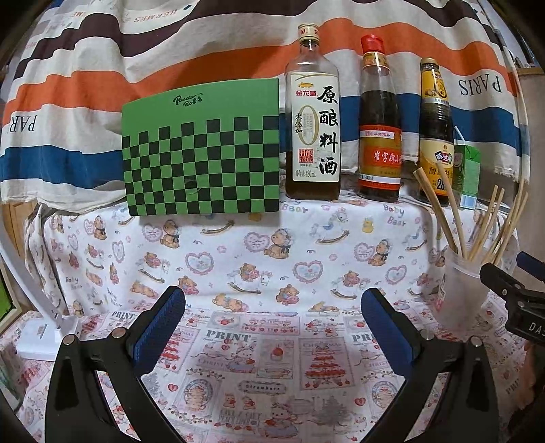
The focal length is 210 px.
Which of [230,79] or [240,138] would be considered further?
[230,79]

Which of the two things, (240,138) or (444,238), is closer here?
(240,138)

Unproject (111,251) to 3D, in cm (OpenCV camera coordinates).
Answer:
(-23.7, 3.6, 24.3)

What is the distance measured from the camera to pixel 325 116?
0.714ft

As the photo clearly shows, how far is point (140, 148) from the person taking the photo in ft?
0.585

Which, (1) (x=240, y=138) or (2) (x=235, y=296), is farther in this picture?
(2) (x=235, y=296)

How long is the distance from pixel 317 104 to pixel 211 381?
321 mm

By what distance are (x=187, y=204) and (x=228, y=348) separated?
164mm

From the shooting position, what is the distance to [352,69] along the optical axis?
21.7 cm

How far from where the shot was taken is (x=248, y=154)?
0.605ft

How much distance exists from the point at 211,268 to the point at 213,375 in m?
0.127

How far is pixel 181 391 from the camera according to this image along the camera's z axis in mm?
139

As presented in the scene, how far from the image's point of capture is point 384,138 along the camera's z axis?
0.732ft

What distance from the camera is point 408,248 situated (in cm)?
24.2

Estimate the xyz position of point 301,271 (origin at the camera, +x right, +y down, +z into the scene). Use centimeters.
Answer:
(3.7, 5.4, 25.1)

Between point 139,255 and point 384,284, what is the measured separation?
341mm

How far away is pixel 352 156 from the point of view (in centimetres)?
27.1

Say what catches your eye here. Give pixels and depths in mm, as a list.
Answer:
- cooking wine bottle [314, 119]: 220 mm
- green checkered box [205, 150]: 182 mm
- red-capped dark bottle [378, 130]: 223 mm
